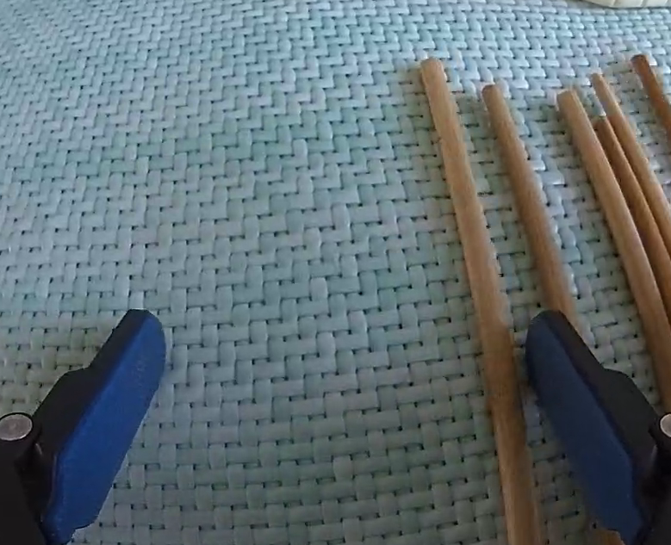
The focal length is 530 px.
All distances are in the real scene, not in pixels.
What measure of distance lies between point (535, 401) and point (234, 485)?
70 mm

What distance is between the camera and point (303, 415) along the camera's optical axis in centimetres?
11.7

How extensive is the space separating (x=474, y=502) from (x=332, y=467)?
32 millimetres

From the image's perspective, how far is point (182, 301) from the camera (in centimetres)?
12.8

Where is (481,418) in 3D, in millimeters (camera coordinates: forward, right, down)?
(115, 32, 34)

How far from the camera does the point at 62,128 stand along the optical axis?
0.151 m

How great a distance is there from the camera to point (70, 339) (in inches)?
4.87

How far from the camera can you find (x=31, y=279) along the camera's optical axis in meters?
0.130

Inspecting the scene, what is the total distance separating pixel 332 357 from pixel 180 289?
41 millimetres

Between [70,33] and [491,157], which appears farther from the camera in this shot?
[70,33]

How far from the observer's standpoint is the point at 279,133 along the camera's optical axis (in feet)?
0.485

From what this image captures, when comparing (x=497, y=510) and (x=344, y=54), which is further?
(x=344, y=54)

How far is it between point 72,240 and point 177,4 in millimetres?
101

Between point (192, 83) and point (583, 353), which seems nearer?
point (583, 353)

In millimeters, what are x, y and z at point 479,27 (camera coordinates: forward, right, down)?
(166, 51, -84)

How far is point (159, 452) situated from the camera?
0.371 feet

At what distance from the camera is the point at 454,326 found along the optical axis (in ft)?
0.408

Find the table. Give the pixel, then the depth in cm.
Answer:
(175,89), 15.6 cm
